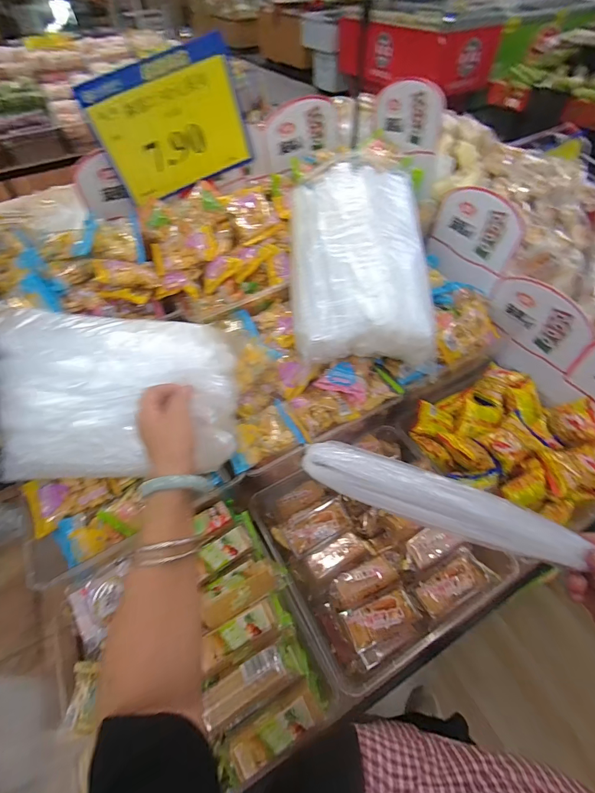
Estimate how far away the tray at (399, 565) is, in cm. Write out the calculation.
Endpoints: (298, 457), (434, 641)
Real size ≈ 35.2 cm
Apparent size = √((434 - 298)² + (641 - 457)²) = 229 px
Focal length ≈ 360 px
Distance from the camera = focal length · real size / apparent size = 360 · 35.2 / 229 = 55.3 cm
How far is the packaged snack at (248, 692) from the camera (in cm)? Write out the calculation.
Endpoints: (203, 718), (300, 648)
Real size ≈ 13.7 cm
Apparent size = √((300 - 203)² + (718 - 648)²) = 120 px
Distance from the camera = focal length · real size / apparent size = 360 · 13.7 / 120 = 41.1 cm
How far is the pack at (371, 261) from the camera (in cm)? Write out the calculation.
Endpoints: (349, 159), (370, 356)
Real size ≈ 31.4 cm
Apparent size = √((370 - 349)² + (356 - 159)²) = 198 px
Distance from the camera = focal length · real size / apparent size = 360 · 31.4 / 198 = 57.1 cm
